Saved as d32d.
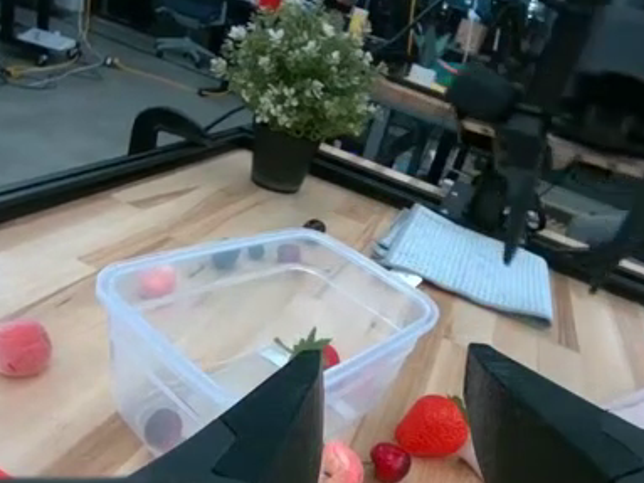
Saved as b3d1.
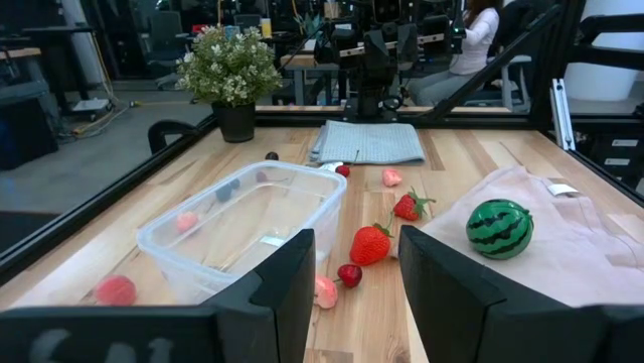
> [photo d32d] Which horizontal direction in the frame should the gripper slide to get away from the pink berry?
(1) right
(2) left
(1)
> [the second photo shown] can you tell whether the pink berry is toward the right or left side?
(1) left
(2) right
(1)
